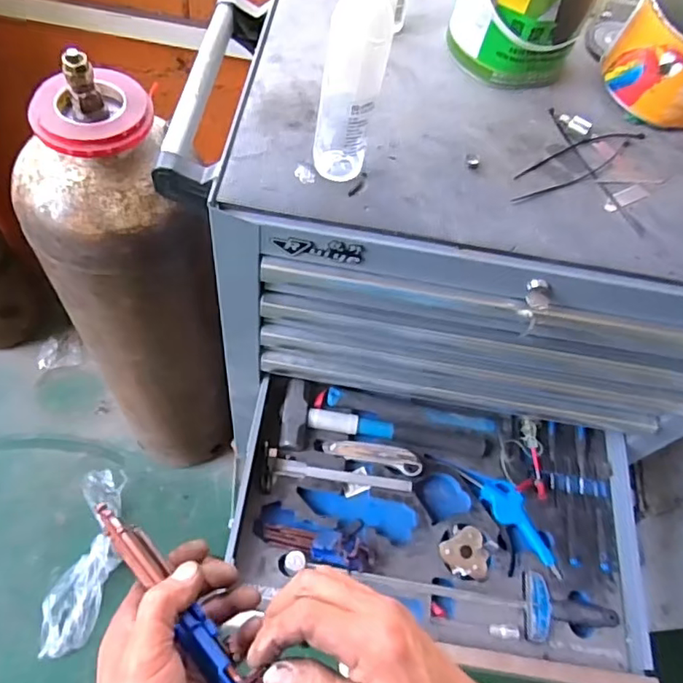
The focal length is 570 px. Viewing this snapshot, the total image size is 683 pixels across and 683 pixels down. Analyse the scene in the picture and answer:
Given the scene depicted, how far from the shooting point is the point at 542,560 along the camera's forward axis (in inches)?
34.69

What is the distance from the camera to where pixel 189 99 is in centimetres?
69.9

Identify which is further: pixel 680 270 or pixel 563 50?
pixel 563 50

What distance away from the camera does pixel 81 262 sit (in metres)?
0.725

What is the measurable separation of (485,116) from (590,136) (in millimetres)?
129

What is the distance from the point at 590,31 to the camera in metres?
0.842

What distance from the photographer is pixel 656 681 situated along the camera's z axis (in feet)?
2.560

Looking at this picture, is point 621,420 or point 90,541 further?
point 90,541

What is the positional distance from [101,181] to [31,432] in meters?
1.065

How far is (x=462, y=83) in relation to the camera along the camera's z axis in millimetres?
745

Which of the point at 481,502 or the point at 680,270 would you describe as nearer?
the point at 680,270

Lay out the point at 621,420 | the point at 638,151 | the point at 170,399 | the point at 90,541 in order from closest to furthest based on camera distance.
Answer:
the point at 638,151, the point at 621,420, the point at 170,399, the point at 90,541

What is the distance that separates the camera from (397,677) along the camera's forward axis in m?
0.297

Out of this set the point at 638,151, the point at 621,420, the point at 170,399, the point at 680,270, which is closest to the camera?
the point at 680,270

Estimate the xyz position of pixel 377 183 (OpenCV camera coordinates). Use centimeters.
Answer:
(3.9, -17.3, 62.7)

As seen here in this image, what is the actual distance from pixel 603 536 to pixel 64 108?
987 mm

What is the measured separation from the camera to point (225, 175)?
0.604 meters

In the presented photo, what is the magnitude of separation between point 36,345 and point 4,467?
0.368 meters

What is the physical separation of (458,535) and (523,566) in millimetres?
103

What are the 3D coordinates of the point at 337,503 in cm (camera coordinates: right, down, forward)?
(-0.9, 25.9, 90.5)

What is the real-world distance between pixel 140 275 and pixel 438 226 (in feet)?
1.388

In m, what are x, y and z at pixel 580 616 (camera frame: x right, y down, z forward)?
(0.349, 0.404, 0.846)

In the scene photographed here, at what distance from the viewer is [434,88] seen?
72.6 centimetres
